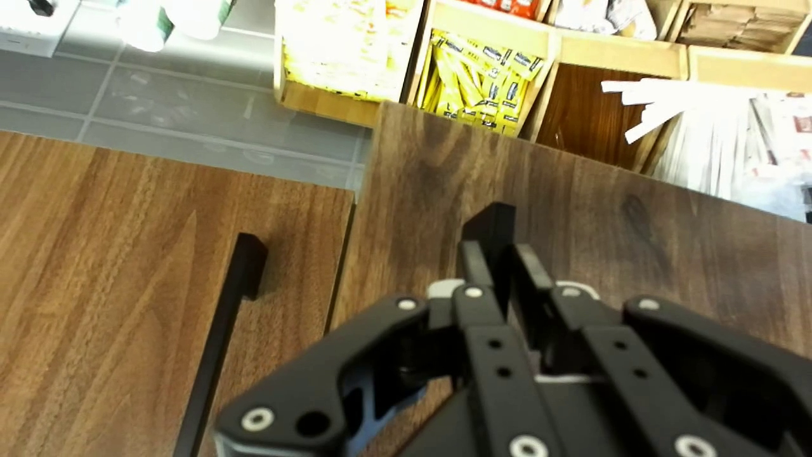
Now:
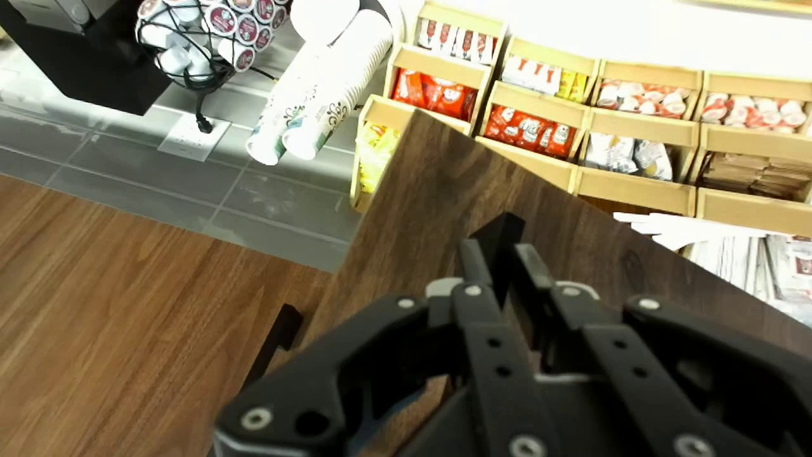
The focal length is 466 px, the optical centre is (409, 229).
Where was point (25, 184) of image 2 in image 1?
out of view
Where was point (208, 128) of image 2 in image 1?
[47, 9]
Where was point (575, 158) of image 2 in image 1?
[544, 22]
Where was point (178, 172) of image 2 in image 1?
[16, 75]
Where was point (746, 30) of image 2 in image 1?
out of view
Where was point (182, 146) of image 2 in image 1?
[12, 37]
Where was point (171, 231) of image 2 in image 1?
[17, 142]
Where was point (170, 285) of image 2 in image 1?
[36, 226]
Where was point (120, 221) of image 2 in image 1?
out of view
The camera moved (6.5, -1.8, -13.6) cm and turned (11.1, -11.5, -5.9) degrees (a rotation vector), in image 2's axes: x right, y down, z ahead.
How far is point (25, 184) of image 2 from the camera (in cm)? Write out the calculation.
Match in image 1: out of view, so can't triangulate
Depth ≈ 56.8 cm
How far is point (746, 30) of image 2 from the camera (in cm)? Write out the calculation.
Match in image 1: out of view, so can't triangulate
Depth ≈ 69.4 cm
